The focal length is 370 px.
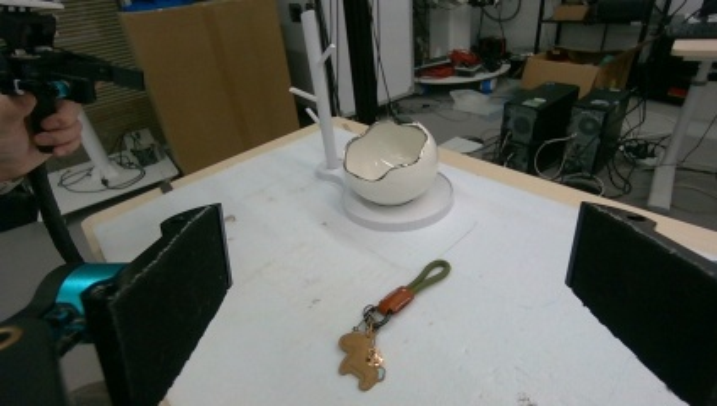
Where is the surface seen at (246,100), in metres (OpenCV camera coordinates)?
(-0.633, -0.574, 2.072)

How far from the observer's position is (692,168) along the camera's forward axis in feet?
5.402

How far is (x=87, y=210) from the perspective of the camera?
6.411 ft

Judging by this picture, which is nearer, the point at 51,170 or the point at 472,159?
the point at 472,159

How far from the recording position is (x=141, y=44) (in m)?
1.694

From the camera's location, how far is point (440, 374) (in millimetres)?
318

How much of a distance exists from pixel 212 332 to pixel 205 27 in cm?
185.0

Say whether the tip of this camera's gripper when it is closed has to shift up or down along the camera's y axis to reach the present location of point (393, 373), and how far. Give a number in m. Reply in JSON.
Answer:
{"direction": "down", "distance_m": 0.144}

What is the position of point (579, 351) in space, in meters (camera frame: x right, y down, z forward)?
(0.194, 0.131, 0.321)

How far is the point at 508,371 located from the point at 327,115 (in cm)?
43.6

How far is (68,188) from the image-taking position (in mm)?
2042

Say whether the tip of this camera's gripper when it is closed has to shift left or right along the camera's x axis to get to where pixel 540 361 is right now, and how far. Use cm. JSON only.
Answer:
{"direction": "right", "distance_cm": 14.9}

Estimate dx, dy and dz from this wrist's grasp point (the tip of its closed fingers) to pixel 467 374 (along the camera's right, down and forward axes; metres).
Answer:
(0.085, 0.142, 0.203)

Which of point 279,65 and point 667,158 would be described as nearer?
point 667,158

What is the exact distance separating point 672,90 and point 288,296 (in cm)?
288.8

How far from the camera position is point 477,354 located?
330 mm

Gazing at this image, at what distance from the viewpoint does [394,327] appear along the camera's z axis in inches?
14.34

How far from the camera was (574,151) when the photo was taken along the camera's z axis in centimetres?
167.7

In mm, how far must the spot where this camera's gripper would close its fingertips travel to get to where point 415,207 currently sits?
405

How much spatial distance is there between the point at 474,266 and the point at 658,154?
1839 mm

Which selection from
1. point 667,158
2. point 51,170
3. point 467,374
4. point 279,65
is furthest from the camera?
point 51,170

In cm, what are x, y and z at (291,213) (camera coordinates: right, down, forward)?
(-10.1, 1.8, 55.9)

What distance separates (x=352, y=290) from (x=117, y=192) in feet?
6.587

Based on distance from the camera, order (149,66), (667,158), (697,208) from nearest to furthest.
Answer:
(697,208), (667,158), (149,66)

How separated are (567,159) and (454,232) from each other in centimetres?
152.2

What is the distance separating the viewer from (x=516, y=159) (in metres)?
1.753

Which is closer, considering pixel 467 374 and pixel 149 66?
pixel 467 374
